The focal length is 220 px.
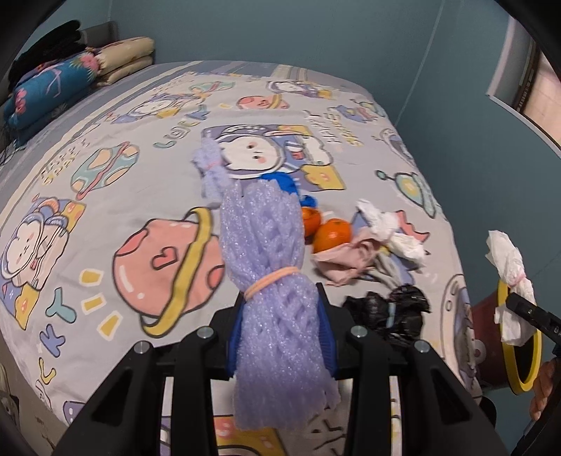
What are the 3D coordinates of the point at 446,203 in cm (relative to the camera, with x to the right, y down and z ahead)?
(76.5, -16.2, 77.2)

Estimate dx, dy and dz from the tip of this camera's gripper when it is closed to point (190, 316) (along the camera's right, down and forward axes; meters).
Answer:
(-0.094, 0.047, 0.070)

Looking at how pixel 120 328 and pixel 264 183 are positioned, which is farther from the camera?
pixel 120 328

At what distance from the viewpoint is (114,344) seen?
15.8 cm

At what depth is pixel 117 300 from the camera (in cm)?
18.9

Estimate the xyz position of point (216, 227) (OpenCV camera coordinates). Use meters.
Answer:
(-0.085, -0.014, 0.277)

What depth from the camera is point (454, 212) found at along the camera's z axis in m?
0.708

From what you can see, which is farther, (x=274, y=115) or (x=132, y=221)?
(x=274, y=115)

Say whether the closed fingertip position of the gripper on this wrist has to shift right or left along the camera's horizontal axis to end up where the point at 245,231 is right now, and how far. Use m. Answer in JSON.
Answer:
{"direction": "left", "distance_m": 0.018}

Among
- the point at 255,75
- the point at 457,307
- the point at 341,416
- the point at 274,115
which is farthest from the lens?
the point at 255,75

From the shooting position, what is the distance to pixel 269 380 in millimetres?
74

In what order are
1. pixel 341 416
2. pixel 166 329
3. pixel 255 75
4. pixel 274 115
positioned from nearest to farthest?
pixel 341 416 < pixel 166 329 < pixel 274 115 < pixel 255 75

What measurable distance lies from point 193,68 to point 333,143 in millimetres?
1094

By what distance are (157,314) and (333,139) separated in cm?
50.3

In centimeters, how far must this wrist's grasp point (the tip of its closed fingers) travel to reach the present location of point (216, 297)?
11.6

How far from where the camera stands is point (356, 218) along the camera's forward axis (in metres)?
0.330

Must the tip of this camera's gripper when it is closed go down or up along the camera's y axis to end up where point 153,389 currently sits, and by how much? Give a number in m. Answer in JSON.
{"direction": "down", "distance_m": 0.017}

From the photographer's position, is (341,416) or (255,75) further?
(255,75)

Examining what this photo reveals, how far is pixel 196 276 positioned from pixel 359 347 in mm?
204

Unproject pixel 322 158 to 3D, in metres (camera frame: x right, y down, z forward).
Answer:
(0.085, -0.166, 0.418)

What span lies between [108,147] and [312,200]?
0.494 meters

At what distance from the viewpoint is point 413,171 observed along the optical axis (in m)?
0.481

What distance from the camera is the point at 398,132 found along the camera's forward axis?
131.6 centimetres

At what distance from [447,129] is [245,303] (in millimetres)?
1251

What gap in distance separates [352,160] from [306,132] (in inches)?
5.19

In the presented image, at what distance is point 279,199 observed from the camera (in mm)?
120

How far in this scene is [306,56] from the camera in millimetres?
1103
